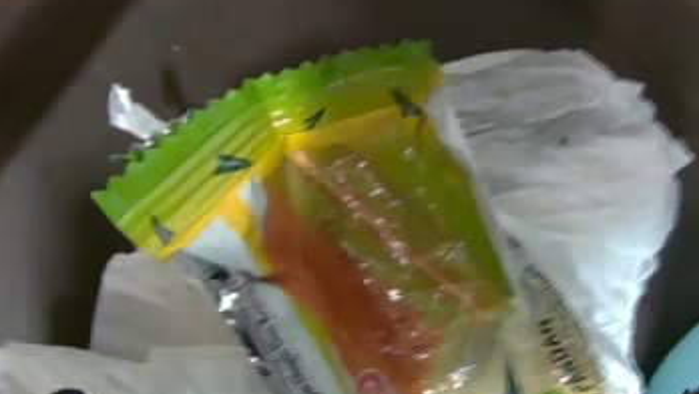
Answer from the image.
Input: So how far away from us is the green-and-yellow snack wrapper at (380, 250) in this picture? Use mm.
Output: 105 mm
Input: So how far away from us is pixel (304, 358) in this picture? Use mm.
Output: 101 mm
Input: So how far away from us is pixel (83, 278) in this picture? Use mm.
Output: 127 mm
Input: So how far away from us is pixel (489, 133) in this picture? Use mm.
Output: 149 mm
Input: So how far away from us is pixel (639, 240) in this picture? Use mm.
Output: 154 mm
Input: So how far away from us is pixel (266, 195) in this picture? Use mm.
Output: 94 mm
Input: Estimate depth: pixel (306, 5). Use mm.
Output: 137 mm
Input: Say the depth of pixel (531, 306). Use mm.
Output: 117 mm
